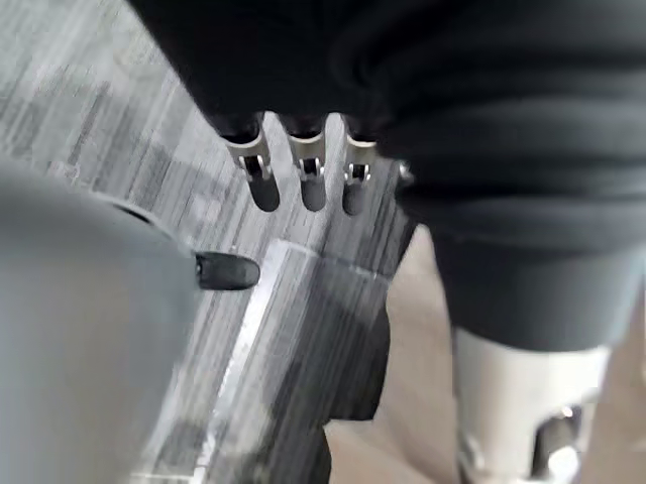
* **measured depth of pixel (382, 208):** 63 cm
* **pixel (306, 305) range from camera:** 60 cm
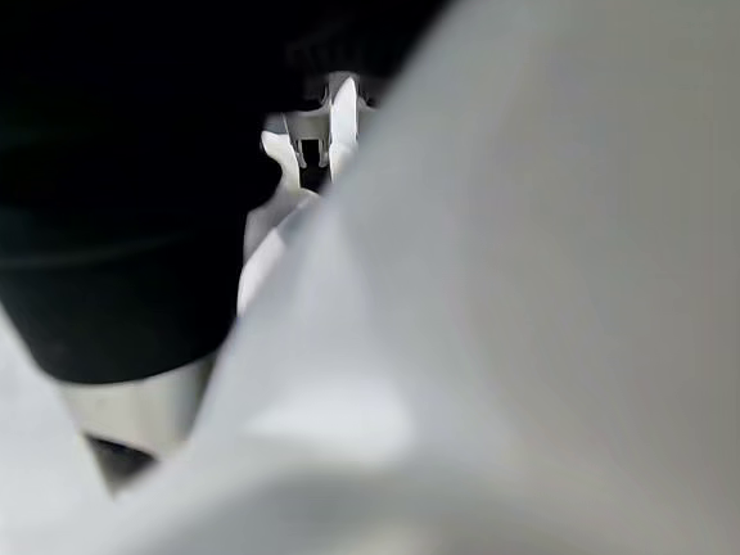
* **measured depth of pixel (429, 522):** 11 cm
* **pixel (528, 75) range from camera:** 12 cm
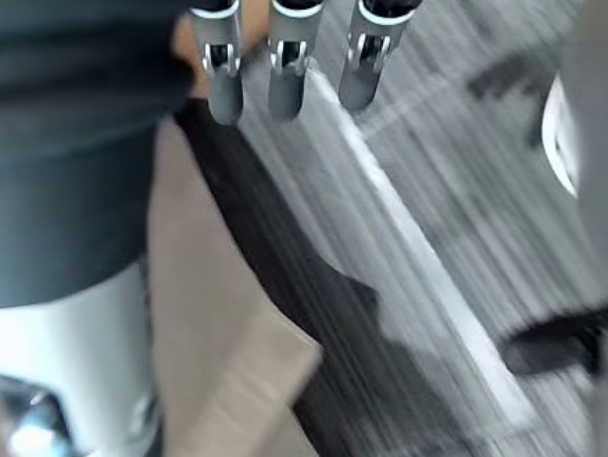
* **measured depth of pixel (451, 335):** 65 cm
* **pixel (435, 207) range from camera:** 65 cm
